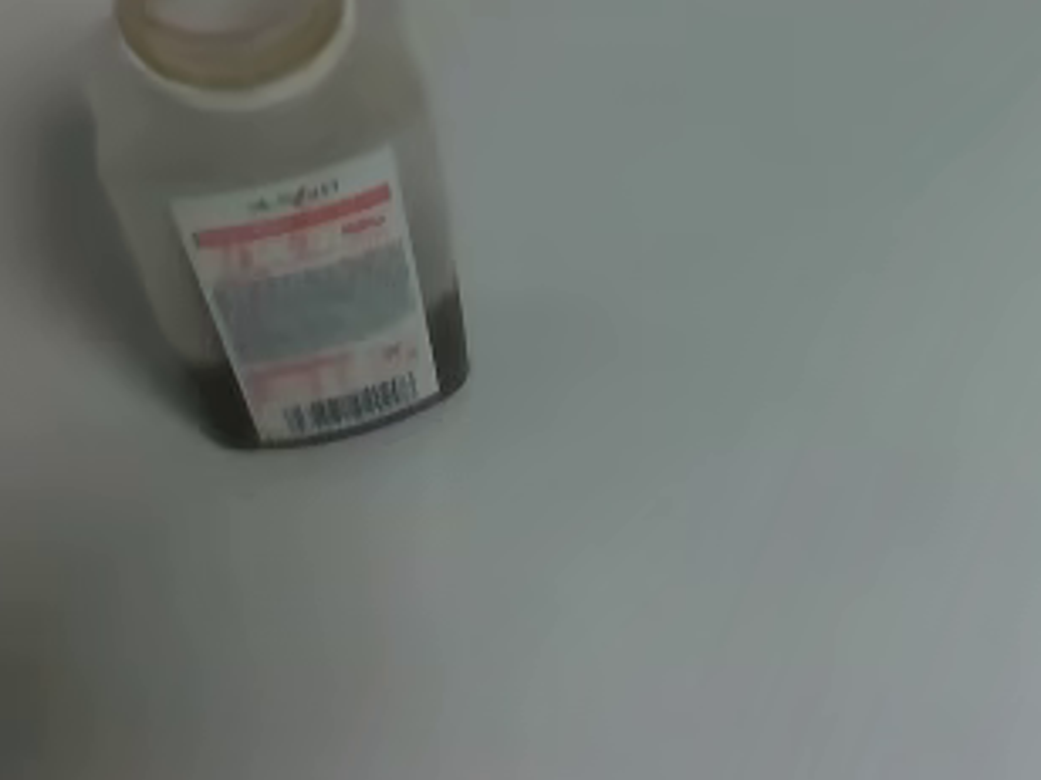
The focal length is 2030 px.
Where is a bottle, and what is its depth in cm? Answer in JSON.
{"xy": [261, 119], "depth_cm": 35.2}
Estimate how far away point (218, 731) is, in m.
0.43
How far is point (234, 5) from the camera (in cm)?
34.9
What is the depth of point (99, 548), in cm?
44.7
